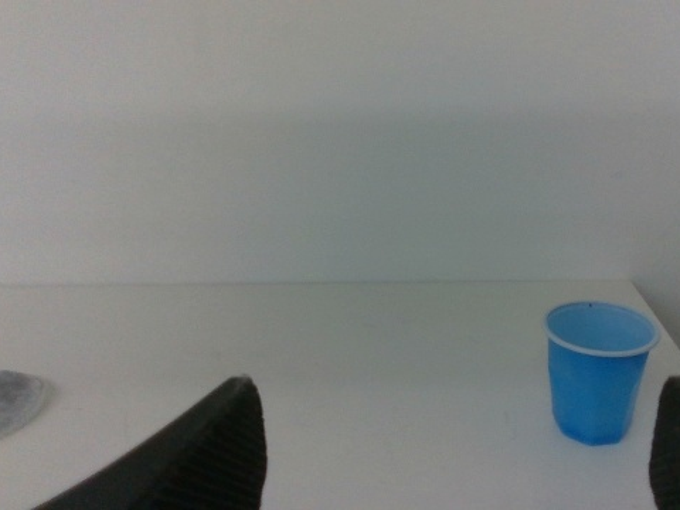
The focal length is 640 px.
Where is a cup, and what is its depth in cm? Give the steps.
Pixel: (604, 337)
Opposite edges: (602, 302), (602, 444)
Size in pixels = 444 − 302 = 142 px
Actual size ≈ 9.2 cm
Depth = focal length × actual size ÷ size in pixels = 640 × 9.2 ÷ 142 = 41.5 cm
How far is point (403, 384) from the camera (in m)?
0.494
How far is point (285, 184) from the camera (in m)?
0.626
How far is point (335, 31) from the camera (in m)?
0.570
